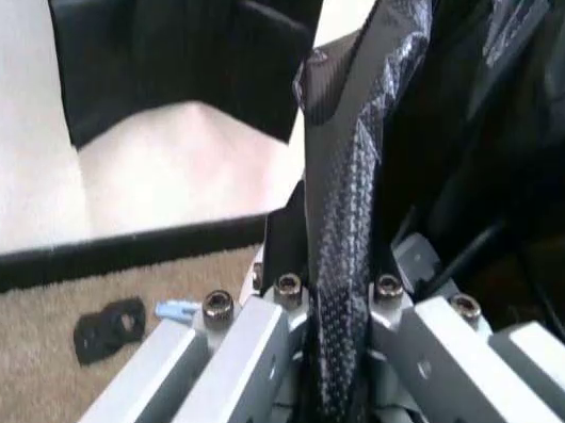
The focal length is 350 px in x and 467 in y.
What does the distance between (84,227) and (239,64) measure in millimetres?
274

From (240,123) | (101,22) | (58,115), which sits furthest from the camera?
(240,123)

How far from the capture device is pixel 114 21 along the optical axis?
0.33m

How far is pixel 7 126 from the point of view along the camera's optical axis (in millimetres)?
372

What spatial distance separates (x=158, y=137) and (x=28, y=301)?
0.25m

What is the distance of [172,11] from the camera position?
14.86 inches

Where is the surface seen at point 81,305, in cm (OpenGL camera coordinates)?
(-28.4, -9.9, -49.0)

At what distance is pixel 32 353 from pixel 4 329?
0.05 m

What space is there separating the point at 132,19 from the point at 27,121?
0.15 m

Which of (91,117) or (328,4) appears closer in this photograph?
(91,117)

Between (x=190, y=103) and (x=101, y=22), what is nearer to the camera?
(x=101, y=22)

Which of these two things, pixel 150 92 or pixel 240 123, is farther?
pixel 240 123

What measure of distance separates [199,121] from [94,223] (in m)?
0.18

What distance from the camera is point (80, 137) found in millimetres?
347

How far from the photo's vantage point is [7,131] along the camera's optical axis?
0.38m

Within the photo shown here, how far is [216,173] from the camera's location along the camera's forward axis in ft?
1.73

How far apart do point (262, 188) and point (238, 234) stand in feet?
0.26

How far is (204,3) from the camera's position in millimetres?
390

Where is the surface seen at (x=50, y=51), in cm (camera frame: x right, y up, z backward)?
(-24.0, 12.4, -35.5)

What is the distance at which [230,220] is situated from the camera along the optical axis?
591 millimetres

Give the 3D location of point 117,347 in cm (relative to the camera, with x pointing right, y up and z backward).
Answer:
(-22.2, -13.8, -46.8)

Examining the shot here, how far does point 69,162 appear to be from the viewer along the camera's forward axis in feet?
1.39

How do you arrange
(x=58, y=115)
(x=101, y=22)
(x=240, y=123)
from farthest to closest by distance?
(x=240, y=123)
(x=58, y=115)
(x=101, y=22)
